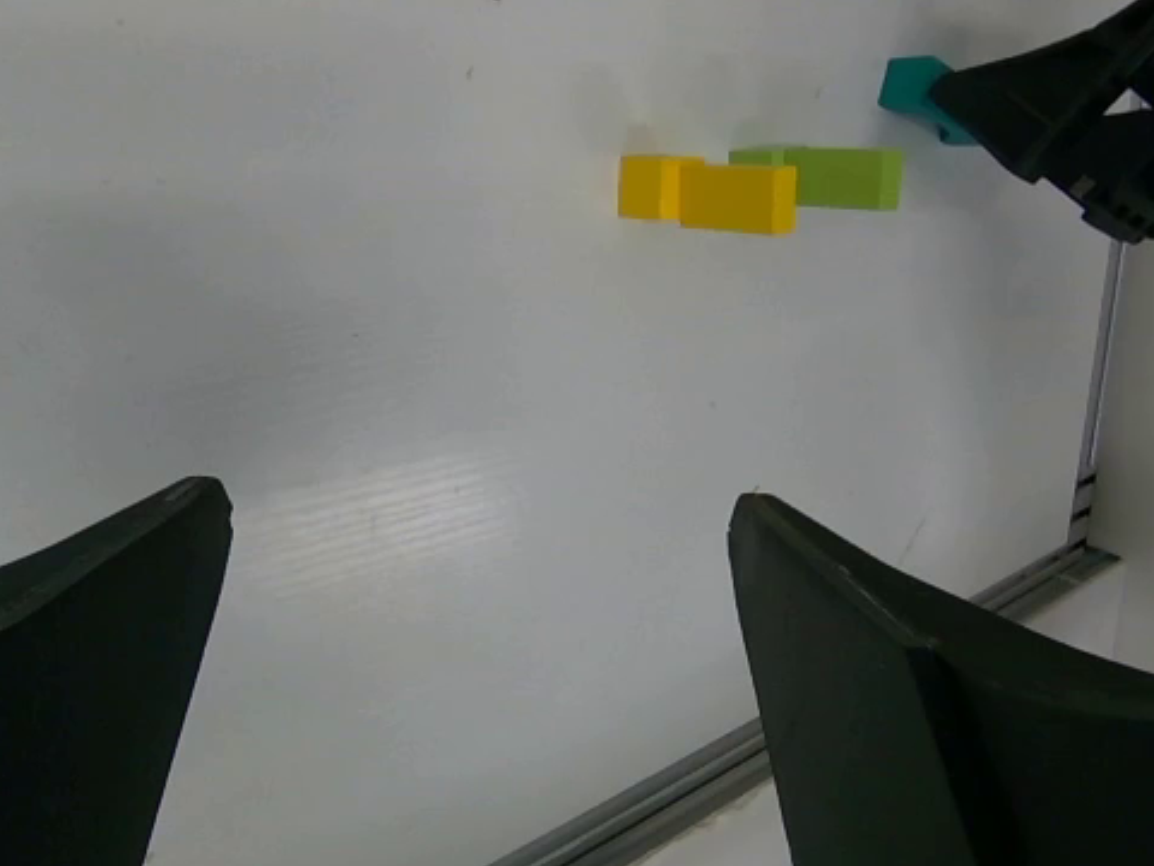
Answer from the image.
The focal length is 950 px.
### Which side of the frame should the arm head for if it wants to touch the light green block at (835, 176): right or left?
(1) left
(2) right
(2)

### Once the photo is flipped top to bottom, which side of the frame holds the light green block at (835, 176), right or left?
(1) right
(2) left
(1)

